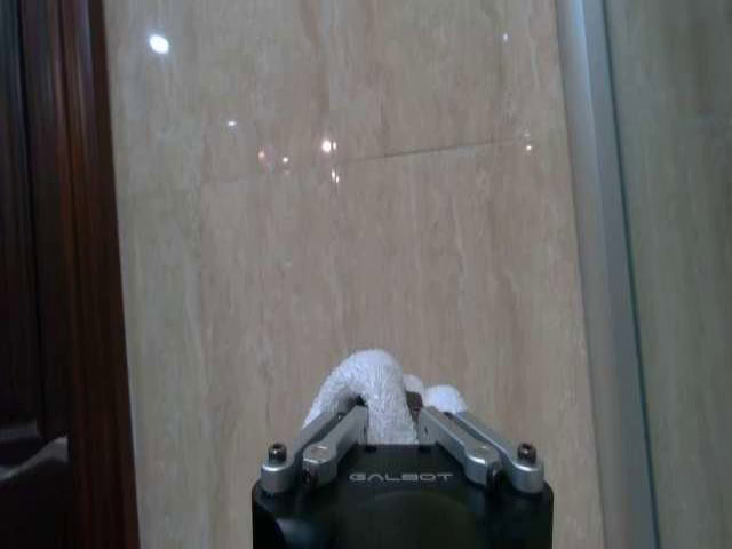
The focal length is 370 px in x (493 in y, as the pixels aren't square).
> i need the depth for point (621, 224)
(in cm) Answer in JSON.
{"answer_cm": 36.4}
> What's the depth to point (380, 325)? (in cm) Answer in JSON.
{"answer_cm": 40.5}
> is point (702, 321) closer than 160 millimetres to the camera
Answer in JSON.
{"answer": false}
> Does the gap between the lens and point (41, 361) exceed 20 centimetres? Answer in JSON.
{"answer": true}
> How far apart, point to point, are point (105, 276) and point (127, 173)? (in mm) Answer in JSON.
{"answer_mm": 91}
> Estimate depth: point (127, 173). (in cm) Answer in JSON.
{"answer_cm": 42.0}
